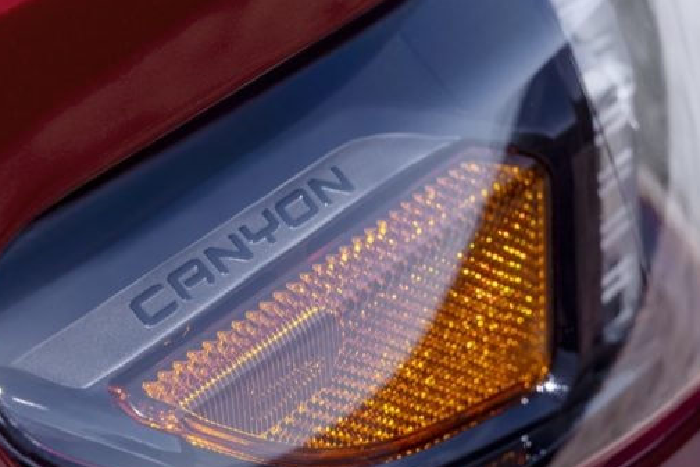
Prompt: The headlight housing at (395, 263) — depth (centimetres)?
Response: Approx. 81.2 centimetres.

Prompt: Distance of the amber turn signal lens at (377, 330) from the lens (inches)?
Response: Approx. 32.1 inches.

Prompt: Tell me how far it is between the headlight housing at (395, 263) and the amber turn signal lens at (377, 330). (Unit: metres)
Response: Approx. 0.022 metres.

